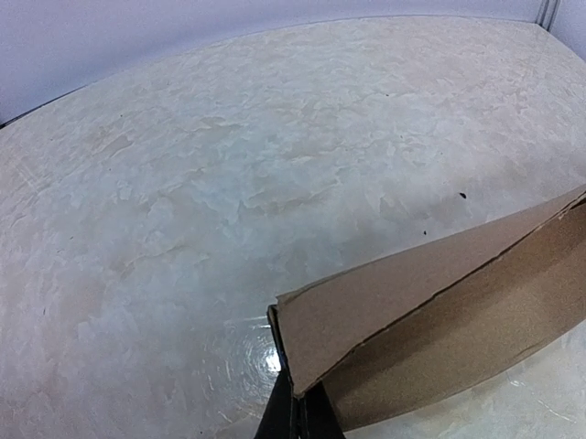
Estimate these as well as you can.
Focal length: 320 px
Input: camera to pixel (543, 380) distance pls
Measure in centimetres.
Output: Estimated at 15.3 cm.
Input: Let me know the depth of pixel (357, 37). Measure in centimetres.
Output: Approximately 39.7 cm.
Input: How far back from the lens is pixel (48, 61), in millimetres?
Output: Somewhere near 385 mm.
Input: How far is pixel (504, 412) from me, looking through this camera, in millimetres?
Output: Depth: 148 mm.
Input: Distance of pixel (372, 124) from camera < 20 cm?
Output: No.
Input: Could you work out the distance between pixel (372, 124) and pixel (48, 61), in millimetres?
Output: Best guess: 524 mm.
